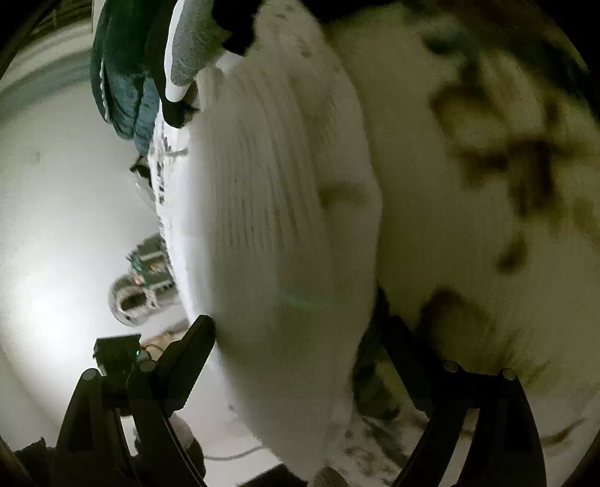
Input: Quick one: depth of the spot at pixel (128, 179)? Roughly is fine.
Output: About 5 feet.
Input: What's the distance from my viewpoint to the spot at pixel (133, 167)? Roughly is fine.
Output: About 4 feet.
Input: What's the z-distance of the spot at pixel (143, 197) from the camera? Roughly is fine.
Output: About 5 feet.
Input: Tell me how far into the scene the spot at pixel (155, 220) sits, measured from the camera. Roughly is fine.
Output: About 5 feet.
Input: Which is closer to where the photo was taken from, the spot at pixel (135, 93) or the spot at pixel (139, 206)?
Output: The spot at pixel (135, 93).
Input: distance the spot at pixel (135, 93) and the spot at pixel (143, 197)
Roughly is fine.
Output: About 5 feet.
